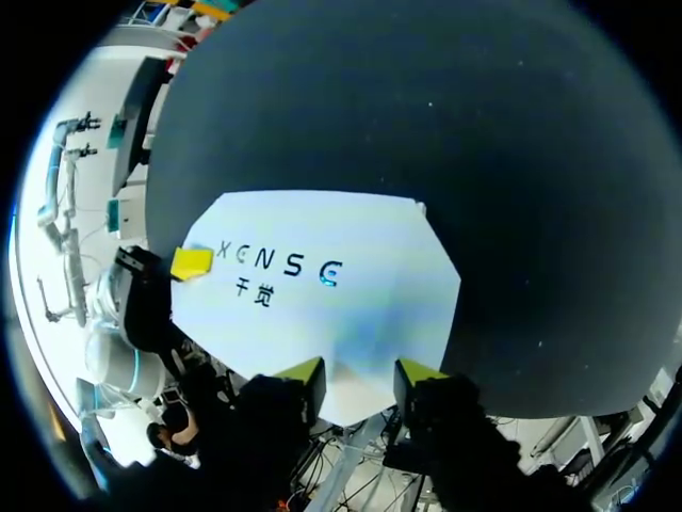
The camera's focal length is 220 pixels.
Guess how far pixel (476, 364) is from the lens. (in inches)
It's roughly 6.8 inches from the lens.
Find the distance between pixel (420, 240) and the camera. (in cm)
I'd say 12.8 centimeters.
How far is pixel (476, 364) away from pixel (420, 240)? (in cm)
I'd say 13.4 centimeters.
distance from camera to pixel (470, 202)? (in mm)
Approximately 148 millimeters.
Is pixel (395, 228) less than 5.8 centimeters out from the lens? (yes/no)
no
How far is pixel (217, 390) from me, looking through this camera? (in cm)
175.8 centimeters from the camera.
